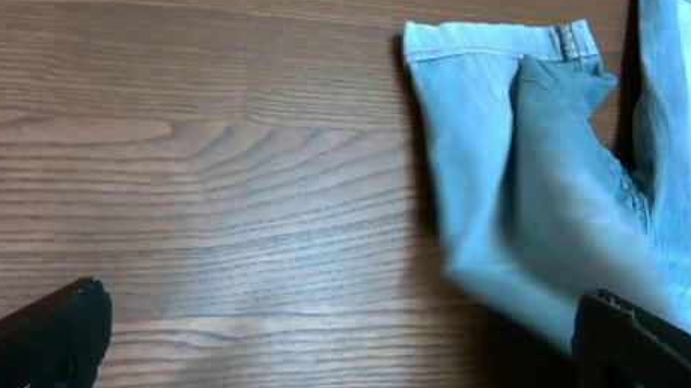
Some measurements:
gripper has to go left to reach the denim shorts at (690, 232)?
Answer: nope
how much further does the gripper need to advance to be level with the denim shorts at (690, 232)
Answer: 0.240 m
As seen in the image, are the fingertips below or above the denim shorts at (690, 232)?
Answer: below
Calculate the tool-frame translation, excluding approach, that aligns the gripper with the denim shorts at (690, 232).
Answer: right by 0.274 m / down by 0.167 m
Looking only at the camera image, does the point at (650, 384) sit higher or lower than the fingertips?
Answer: lower
